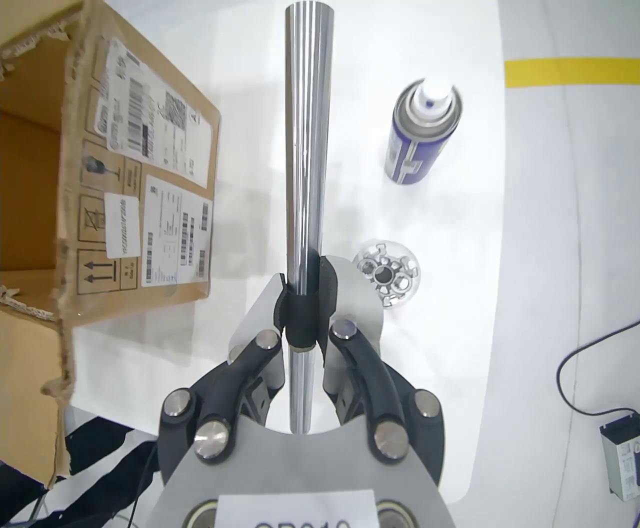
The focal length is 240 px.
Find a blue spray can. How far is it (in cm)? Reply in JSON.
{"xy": [421, 135], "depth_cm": 15.5}
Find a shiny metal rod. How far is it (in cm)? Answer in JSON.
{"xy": [305, 149], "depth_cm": 9.4}
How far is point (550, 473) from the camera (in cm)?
69.8
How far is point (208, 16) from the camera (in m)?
0.296
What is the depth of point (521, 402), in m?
0.713
